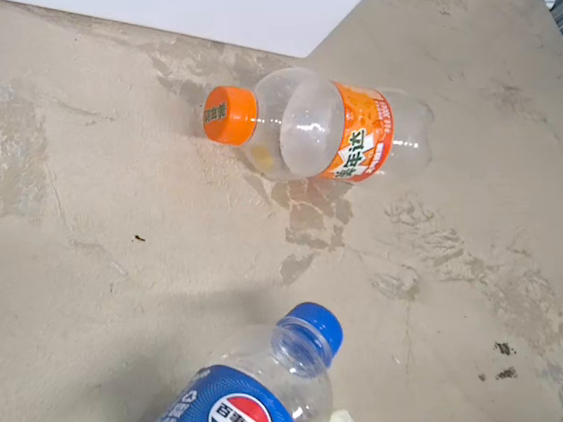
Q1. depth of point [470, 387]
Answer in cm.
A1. about 41.0 cm

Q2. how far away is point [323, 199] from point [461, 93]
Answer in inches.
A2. about 9.6 in

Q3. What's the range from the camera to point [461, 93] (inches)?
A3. about 23.2 in

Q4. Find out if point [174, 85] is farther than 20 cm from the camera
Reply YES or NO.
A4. YES

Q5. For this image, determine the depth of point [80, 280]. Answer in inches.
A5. about 10.6 in

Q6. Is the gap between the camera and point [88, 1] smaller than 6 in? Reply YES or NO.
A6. NO

